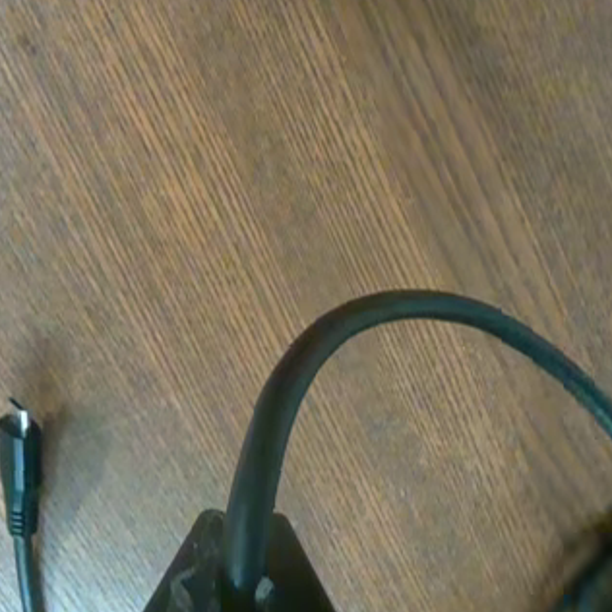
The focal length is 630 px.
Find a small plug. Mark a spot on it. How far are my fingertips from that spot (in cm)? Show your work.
Where the fingertips would meet: pixel (248, 547), depth ≈ 9.5 cm
Small plug: pixel (18, 432), depth ≈ 20.0 cm
Forward = object depth - fingertip depth = 20.0 - 9.5 = 10.5 cm
Right of the fingertips ≈ -7.4 cm
Down from the fingertips ≈ 0.1 cm
Distance = √(forward² + right² + down²) = √(10.5² + (-7.4)² + 0.1²) = 12.8 cm
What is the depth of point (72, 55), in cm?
18.8
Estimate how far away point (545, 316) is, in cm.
22.0
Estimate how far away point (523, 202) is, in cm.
21.3
